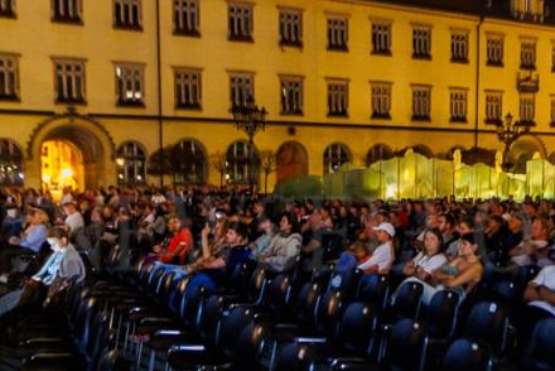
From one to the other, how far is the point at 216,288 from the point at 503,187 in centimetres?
1739

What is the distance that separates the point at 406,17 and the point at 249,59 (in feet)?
30.2

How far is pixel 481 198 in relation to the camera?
22662mm

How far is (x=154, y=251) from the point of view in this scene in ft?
38.0

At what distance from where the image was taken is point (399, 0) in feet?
116

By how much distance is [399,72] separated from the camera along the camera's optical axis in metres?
35.5

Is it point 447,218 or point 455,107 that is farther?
point 455,107

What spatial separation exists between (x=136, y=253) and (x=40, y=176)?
1869 cm

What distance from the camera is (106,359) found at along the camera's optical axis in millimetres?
4183

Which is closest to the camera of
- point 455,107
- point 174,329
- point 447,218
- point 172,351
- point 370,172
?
point 172,351

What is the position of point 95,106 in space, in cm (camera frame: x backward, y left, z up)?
(-2992, 765, 329)

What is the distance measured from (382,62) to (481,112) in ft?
22.7

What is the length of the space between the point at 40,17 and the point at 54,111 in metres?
3.79

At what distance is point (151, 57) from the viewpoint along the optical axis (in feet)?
101

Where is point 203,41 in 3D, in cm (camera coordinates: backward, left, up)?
(-3170, 326, 652)

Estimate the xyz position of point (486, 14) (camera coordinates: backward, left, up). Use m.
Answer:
(-37.73, -11.86, 9.69)

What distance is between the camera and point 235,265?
9.53 meters

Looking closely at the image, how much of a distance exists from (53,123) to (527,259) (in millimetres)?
24619

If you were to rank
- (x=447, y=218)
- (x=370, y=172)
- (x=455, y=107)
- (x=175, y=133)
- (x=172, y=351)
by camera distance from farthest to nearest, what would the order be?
(x=455, y=107) > (x=175, y=133) > (x=370, y=172) > (x=447, y=218) > (x=172, y=351)

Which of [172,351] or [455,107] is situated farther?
[455,107]

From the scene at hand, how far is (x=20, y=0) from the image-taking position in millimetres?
28847

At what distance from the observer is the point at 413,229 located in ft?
45.6

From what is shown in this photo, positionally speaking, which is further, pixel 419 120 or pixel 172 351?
pixel 419 120
